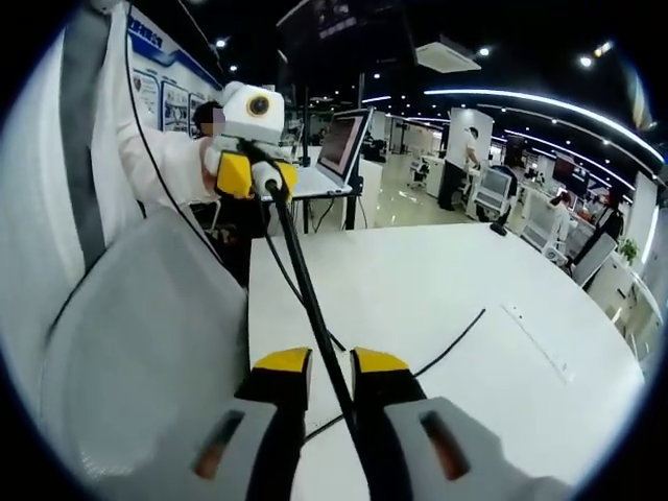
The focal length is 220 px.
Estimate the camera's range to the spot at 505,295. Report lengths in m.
Approximately 0.460 m

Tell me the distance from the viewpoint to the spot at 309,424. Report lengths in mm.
Approximately 225 mm

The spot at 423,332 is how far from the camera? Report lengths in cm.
Approximately 37.3 cm

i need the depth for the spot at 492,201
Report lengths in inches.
Approximately 87.0 in

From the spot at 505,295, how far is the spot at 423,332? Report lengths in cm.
Approximately 31.6 cm

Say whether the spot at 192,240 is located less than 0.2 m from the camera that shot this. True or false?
False

